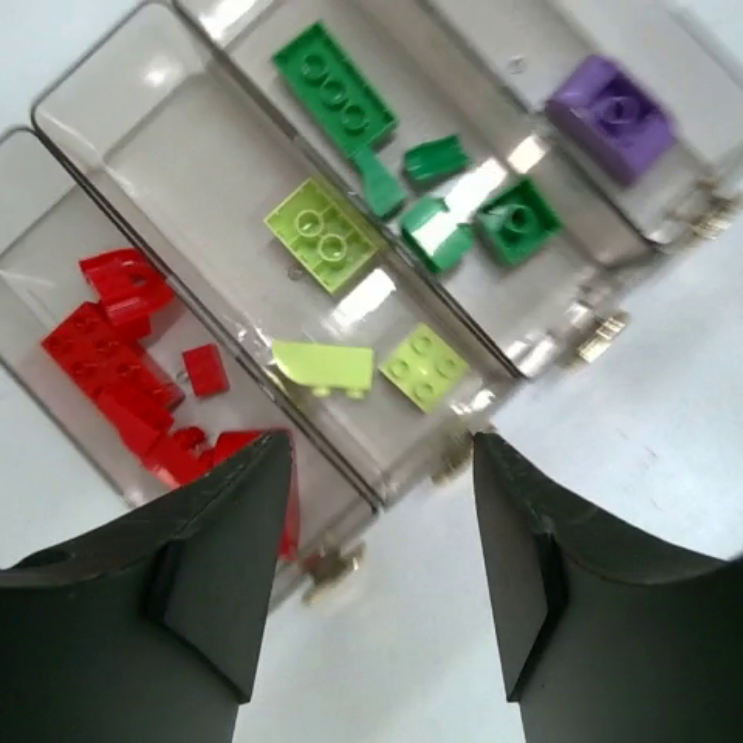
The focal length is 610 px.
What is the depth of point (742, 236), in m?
0.317
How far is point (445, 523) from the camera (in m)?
0.318
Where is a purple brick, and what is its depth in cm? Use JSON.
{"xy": [601, 107], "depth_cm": 29.5}
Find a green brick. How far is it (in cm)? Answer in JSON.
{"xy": [315, 65], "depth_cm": 30.1}
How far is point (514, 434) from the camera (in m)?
0.318
